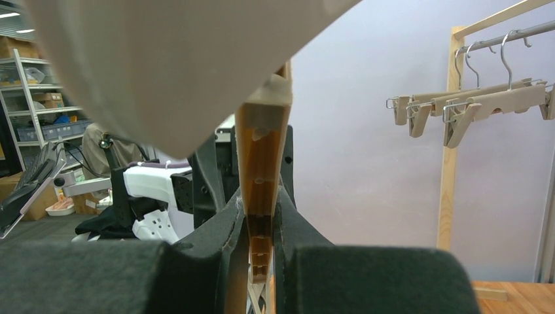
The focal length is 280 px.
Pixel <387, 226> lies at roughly 74.4 centimeters from the camera.
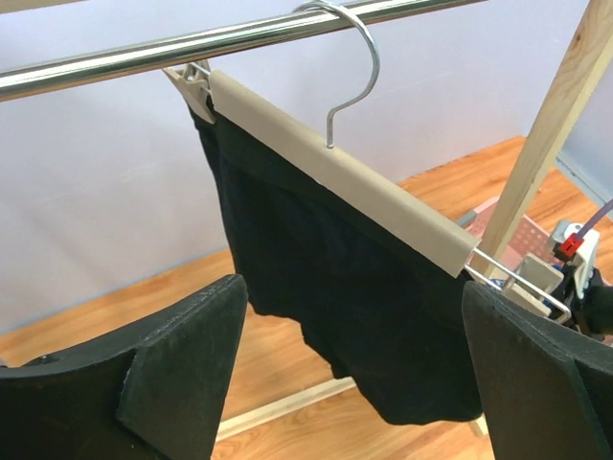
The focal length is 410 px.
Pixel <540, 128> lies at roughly 28.1 centimeters from the camera.
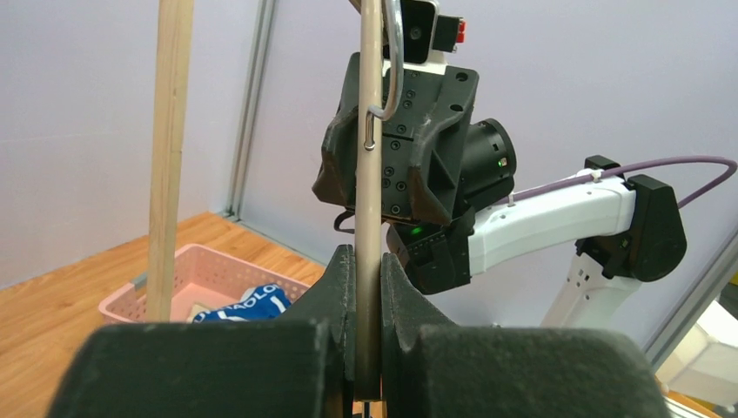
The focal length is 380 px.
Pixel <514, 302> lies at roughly 84.1 centimeters from the camera.
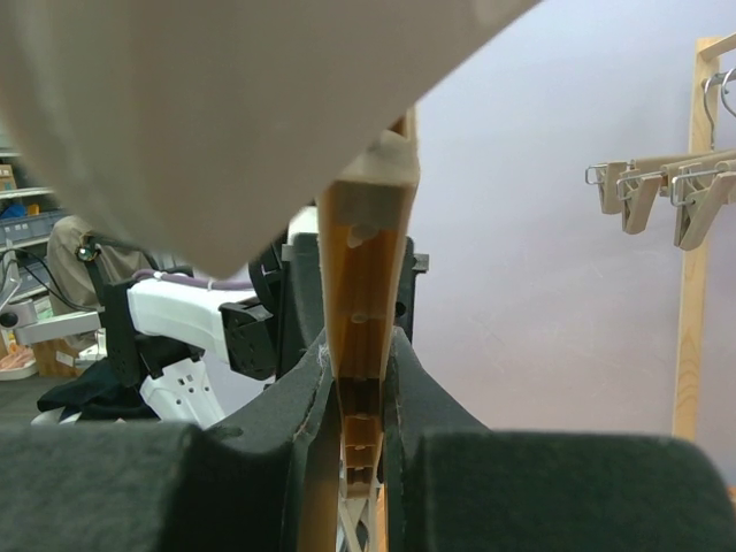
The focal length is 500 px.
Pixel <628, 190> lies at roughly 44.6 centimeters from the camera.
